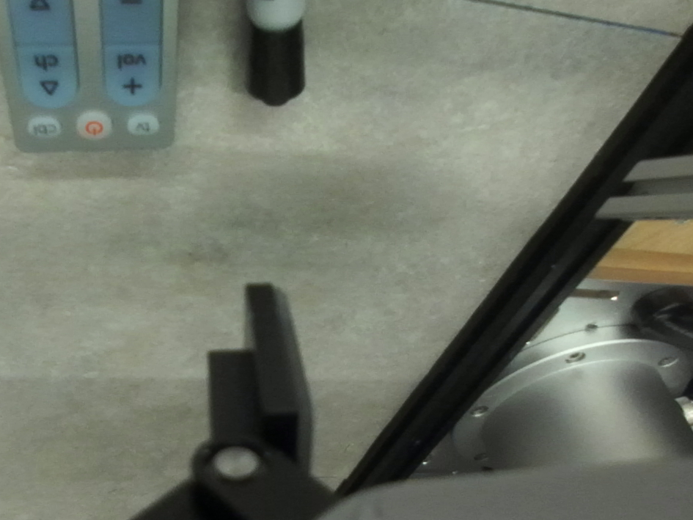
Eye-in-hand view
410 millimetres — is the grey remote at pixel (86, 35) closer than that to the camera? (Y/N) Y
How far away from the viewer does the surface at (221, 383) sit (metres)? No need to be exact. I'd say 0.13 metres.
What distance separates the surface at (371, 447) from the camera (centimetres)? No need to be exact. Roughly 45 centimetres.
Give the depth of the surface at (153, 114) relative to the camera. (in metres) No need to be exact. 0.22 metres from the camera.
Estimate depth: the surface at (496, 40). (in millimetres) I'd say 261 millimetres.
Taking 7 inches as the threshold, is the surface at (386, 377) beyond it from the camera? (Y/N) Y
